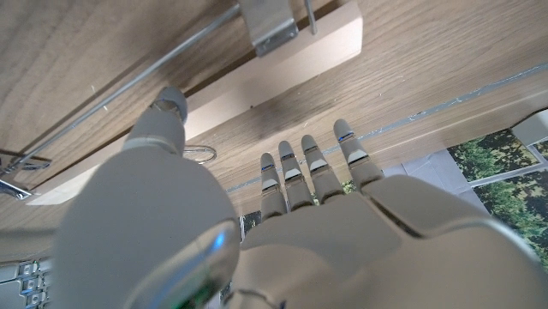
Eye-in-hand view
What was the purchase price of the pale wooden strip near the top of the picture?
The purchase price of the strip cannot be determined from the photograph.
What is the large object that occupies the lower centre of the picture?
It is a robotic hand with jointed fingers.
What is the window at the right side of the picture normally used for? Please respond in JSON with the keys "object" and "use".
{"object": "window", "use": "letting in daylight and providing a view outside"}
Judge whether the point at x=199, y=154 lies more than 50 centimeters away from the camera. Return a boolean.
False
